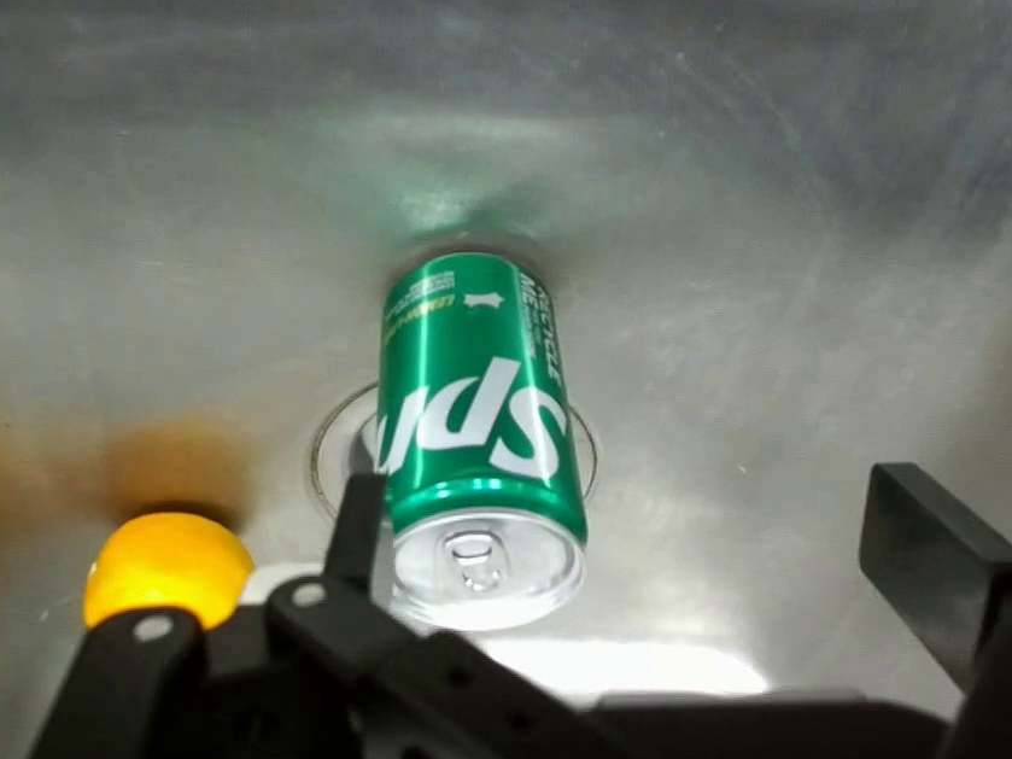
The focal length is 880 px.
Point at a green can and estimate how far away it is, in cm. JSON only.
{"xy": [472, 438], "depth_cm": 22.2}
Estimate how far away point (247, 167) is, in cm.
25.5
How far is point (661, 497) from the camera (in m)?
0.367
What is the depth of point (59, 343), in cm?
29.2
